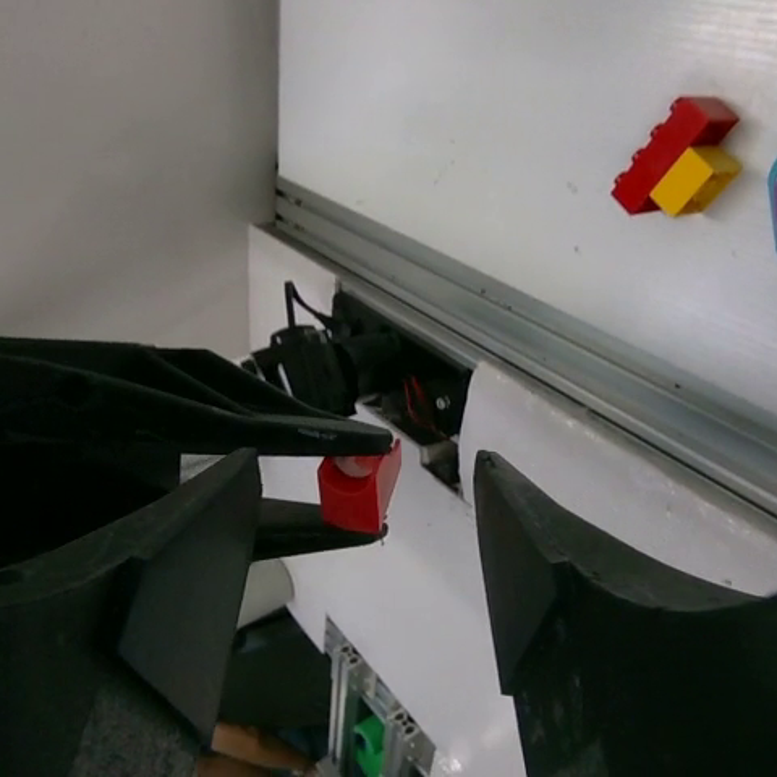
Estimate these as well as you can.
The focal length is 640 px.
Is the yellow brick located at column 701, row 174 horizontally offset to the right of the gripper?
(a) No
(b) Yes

(b) Yes

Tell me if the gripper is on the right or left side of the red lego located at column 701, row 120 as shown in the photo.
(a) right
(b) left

(b) left

